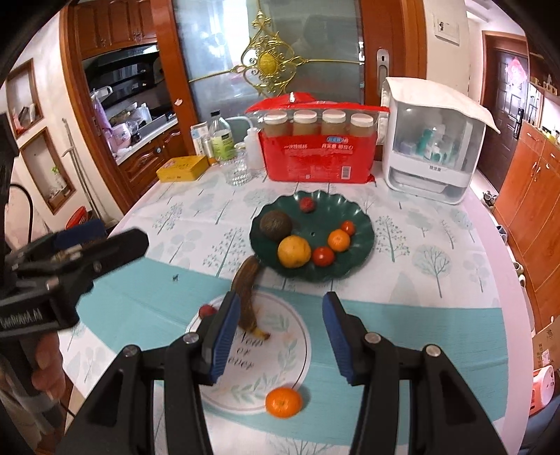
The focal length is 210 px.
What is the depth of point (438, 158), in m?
0.382
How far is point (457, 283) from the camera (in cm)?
30.2
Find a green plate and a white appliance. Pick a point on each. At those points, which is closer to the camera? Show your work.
Green plate: at (333, 209), depth ≈ 46.1 cm
White appliance: at (436, 128), depth ≈ 35.1 cm
Comparison: 35.1 < 46.1
Closer to the camera: white appliance
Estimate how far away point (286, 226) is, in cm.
38.8
